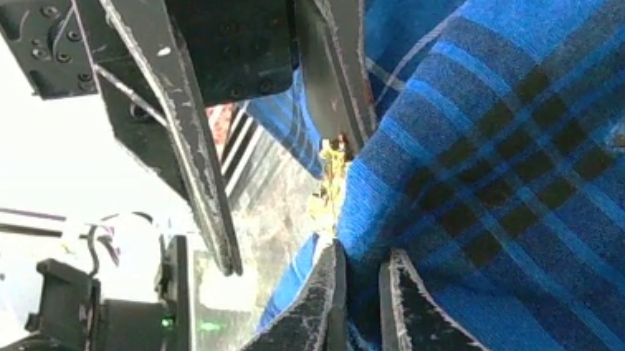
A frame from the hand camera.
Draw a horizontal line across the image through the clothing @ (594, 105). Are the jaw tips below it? Yes.
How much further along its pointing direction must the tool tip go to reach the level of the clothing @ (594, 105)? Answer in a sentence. Looking down the gripper's axis, the fingertips are behind the clothing @ (594, 105) by 3.5 centimetres.
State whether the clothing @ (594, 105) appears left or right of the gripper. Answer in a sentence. Aligning the TCP with the clothing @ (594, 105) requires a shift to the right.
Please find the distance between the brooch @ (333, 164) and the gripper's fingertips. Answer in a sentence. From the fingertips, the distance to the brooch @ (333, 164) comes to 3.4 centimetres.
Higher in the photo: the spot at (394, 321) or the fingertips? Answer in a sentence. In the photo, the fingertips appear higher than the spot at (394, 321).
